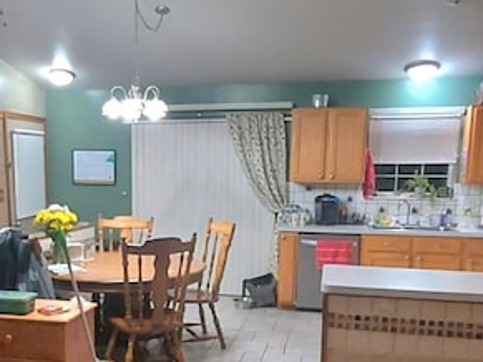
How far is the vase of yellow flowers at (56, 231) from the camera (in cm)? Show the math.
Edge pixels: (38, 211), (69, 266)
Physical size ≈ 34.2 cm
Apparent size = sqrt((69 - 38)^2 + (266 - 211)^2) = 63 px
Focal length ≈ 590 px
Distance = focal length * physical size / apparent size = 590 * 34.2 / 63 = 320.3 cm
